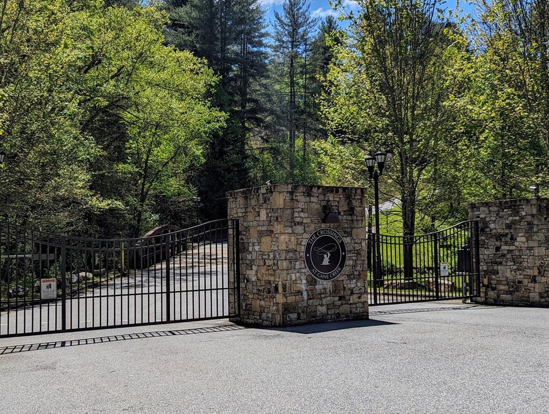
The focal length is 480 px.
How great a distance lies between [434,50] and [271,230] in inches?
472

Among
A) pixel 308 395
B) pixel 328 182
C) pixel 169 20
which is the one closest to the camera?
pixel 308 395

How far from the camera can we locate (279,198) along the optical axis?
9350mm

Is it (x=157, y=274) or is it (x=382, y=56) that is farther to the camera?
(x=157, y=274)

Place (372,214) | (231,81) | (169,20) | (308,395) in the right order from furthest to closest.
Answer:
(231,81) → (169,20) → (372,214) → (308,395)

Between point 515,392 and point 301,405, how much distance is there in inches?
87.6

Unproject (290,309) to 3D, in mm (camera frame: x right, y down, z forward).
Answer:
(320, 2000, 9429)

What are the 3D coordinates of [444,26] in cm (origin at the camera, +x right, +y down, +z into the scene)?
(634, -670, 1778)

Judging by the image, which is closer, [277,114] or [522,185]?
[522,185]

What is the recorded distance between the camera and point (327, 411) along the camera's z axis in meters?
4.51

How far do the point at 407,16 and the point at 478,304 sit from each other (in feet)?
34.5

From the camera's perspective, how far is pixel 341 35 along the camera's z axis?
19.0 meters

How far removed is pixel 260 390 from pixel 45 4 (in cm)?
1610

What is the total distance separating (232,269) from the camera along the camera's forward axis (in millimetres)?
10087

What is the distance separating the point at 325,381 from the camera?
18.0ft

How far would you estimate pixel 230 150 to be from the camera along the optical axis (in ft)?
117

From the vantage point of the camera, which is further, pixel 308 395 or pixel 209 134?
pixel 209 134

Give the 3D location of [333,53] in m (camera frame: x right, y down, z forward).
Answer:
(2.54, -6.52, 20.38)

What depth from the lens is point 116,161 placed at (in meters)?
25.4

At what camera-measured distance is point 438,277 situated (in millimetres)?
12687

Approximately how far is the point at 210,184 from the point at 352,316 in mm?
25611

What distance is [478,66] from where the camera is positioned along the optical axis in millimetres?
16676

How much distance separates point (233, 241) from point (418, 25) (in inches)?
469
